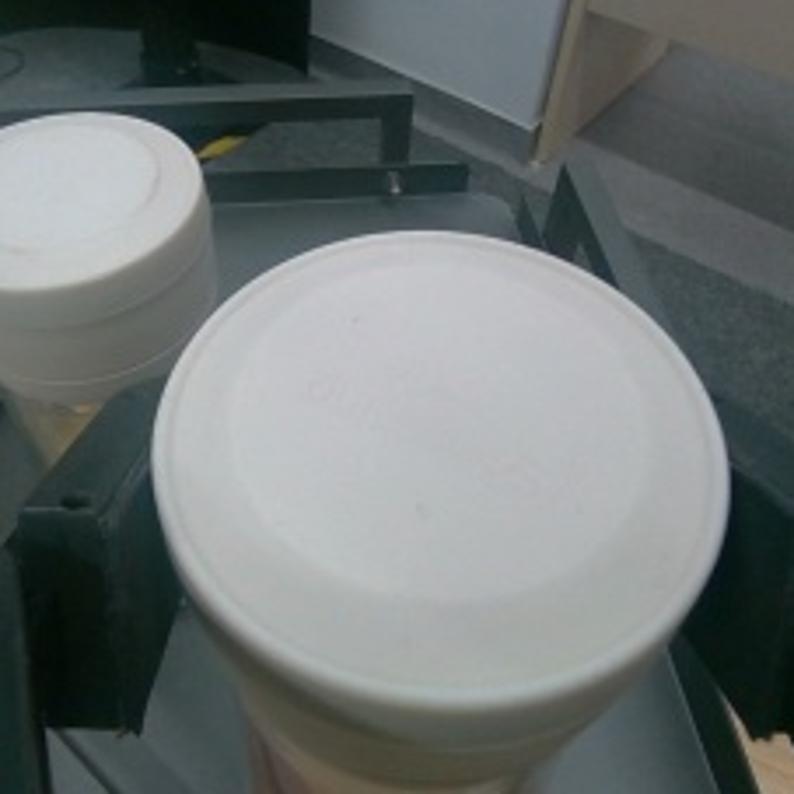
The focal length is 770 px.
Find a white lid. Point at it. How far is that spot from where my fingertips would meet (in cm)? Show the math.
Where the fingertips would meet: at (404, 420), depth ≈ 11.2 cm
White lid: at (442, 470), depth ≈ 6.9 cm
Forward = object depth - fingertip depth = 6.9 - 11.2 = -4.3 cm
Right of the fingertips ≈ 0.0 cm
Down from the fingertips ≈ 0.2 cm
Distance = √(forward² + right² + down²) = √((-4.3)² + 0.0² + 0.2²) = 4.3 cm
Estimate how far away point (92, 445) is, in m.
0.082
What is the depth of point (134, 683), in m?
0.077
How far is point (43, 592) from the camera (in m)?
0.072
